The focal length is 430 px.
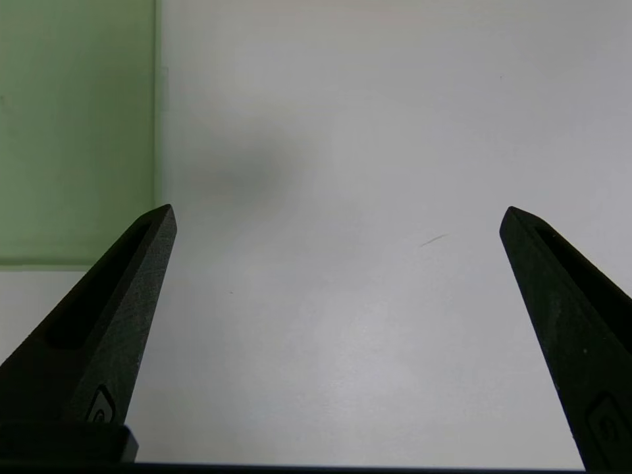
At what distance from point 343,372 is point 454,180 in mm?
164

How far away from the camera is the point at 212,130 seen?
30.1cm

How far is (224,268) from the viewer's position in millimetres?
301

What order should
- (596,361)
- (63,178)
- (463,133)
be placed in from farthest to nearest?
(463,133) > (63,178) > (596,361)

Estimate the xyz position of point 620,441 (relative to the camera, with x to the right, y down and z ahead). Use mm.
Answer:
(51, 34, 73)

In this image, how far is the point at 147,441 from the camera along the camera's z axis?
11.62 inches

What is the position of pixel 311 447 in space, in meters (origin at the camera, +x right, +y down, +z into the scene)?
(-0.003, 0.154, 0.310)

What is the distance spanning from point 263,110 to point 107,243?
144 millimetres

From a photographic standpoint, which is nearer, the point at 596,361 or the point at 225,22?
the point at 596,361

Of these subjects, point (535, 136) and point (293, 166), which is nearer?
point (293, 166)

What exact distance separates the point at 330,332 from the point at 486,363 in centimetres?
12.2

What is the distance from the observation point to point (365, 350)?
1.031ft

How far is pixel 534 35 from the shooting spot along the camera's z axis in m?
0.332

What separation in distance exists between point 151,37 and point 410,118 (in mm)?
194

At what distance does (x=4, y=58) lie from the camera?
0.927ft

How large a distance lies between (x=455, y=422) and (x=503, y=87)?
25.6 centimetres

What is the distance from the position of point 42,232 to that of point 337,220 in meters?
0.206

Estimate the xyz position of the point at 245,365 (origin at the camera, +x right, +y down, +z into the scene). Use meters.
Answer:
(-0.051, 0.092, 0.304)

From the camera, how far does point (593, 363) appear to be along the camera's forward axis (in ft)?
0.265

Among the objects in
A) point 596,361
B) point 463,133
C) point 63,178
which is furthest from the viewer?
point 463,133

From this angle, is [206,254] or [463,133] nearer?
[206,254]

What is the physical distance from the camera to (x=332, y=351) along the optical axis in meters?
0.311

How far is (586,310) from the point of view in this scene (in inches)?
3.31
